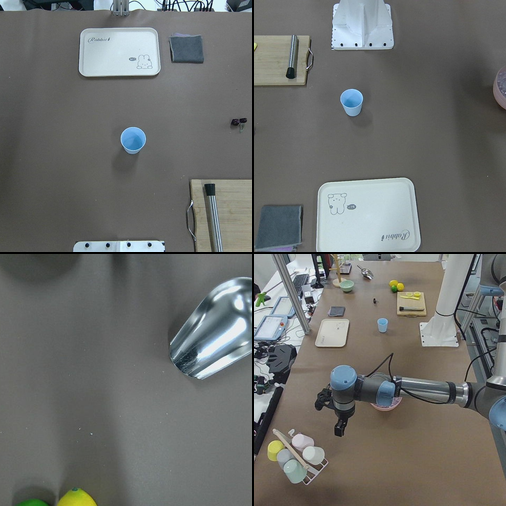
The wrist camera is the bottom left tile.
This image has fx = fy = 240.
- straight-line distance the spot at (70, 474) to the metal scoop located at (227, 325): 12.3 in
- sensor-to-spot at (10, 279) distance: 14.2 in
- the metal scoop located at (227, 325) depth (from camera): 12.7 in
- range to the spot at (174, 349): 13.6 in
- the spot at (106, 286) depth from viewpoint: 13.9 in
